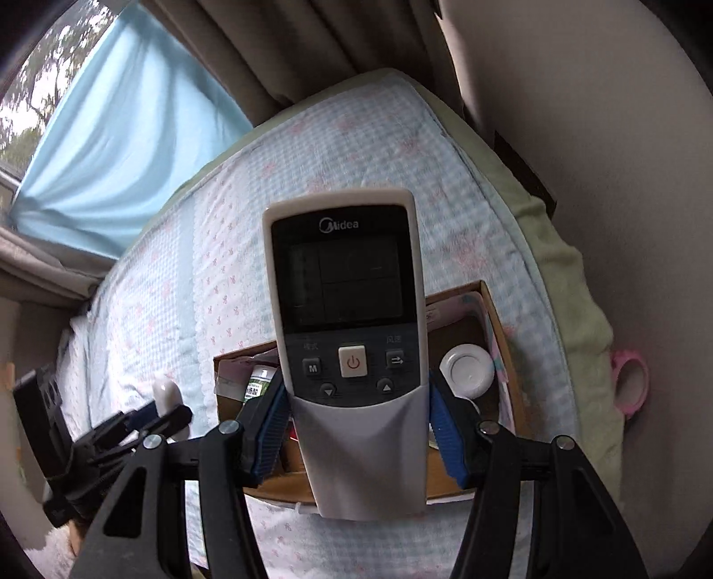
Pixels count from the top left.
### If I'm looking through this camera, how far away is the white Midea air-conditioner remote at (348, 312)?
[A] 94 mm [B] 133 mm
A

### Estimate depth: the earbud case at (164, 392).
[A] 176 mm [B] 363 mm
A

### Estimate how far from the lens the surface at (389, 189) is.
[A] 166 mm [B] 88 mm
B

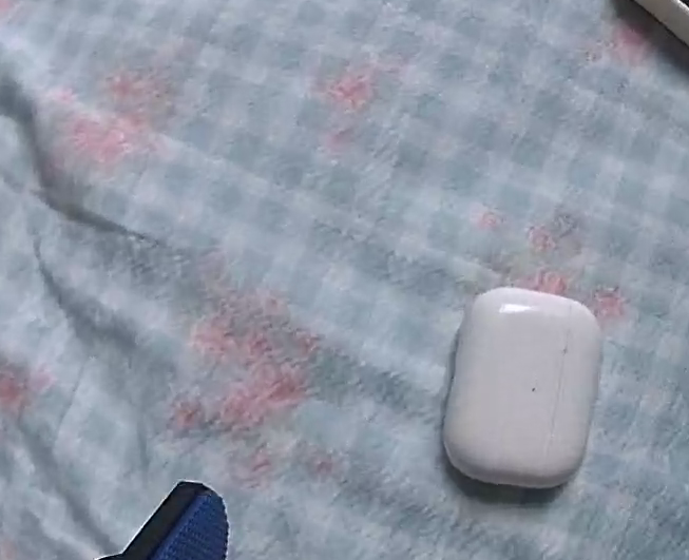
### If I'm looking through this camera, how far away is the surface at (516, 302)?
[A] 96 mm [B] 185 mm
B

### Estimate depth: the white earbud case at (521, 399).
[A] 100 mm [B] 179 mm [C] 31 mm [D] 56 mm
B

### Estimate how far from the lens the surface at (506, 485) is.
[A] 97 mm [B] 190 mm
B

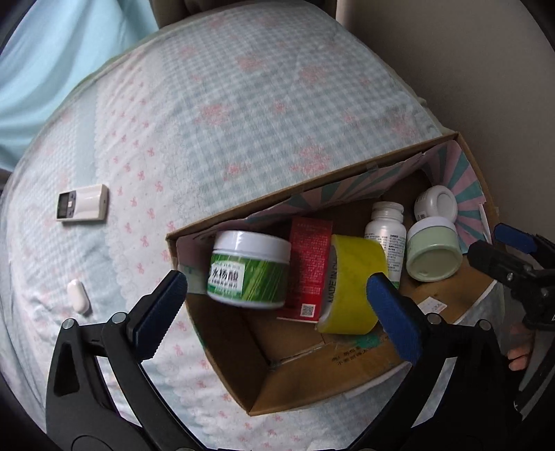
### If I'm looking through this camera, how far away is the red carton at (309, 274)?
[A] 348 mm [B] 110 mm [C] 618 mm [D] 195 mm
D

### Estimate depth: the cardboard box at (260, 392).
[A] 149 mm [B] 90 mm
A

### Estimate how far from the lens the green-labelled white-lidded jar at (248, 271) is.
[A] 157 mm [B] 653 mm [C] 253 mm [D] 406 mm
A

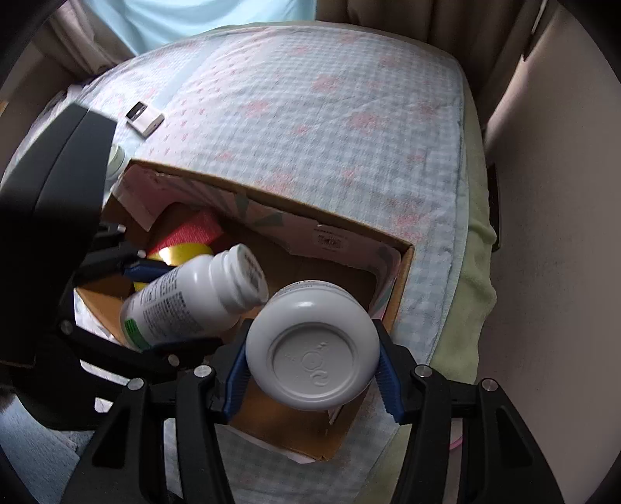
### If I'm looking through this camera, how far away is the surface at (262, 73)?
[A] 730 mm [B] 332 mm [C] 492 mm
B

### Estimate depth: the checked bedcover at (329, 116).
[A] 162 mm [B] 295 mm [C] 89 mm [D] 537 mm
B

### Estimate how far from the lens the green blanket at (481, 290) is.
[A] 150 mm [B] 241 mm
B

